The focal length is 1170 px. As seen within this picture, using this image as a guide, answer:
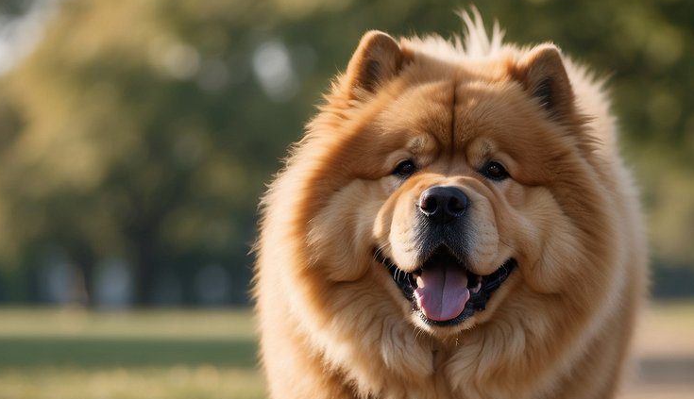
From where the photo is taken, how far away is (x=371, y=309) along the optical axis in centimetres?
436

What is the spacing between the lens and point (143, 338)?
892 inches

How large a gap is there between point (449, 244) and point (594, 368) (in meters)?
0.98

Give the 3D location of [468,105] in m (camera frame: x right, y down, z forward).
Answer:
(0.46, -0.36, 4.42)

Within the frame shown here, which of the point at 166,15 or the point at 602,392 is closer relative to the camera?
the point at 602,392

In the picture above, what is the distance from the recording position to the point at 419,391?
4.35m

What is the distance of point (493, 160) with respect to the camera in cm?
441

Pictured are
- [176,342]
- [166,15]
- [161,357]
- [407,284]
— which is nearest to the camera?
[407,284]

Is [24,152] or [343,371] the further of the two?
[24,152]

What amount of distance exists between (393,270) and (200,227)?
142 feet

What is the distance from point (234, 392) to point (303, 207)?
25.0 feet

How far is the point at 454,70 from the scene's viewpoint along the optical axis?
4751 mm

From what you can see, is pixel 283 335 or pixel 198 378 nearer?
pixel 283 335

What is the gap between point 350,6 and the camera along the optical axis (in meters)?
28.8

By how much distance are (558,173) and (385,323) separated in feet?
2.87

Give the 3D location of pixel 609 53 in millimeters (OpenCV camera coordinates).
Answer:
(5939, -3309, 26449)

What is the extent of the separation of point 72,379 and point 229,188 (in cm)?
2993

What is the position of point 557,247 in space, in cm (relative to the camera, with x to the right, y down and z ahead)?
(78, 18, 433)

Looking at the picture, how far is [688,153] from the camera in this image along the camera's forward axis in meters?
30.6

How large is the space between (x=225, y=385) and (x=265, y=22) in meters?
26.6

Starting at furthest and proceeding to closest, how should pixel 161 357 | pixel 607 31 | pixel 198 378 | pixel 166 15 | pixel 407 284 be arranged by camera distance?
pixel 166 15 → pixel 607 31 → pixel 161 357 → pixel 198 378 → pixel 407 284

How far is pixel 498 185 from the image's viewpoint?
14.3ft

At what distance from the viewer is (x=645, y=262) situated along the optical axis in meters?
5.62
